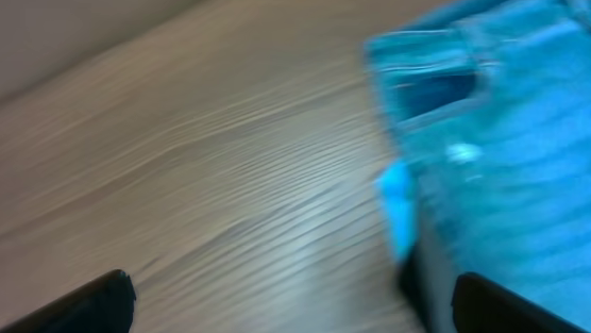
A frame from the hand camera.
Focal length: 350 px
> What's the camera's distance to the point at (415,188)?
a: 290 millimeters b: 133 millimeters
a
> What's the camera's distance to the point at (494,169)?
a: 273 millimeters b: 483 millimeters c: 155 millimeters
a
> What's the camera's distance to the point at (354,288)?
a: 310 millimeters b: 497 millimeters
a
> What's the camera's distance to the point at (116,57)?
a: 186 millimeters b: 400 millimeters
b
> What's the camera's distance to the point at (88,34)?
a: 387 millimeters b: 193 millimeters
a
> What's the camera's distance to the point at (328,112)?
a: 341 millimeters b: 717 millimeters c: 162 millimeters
a
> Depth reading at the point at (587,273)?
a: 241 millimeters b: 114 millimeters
a
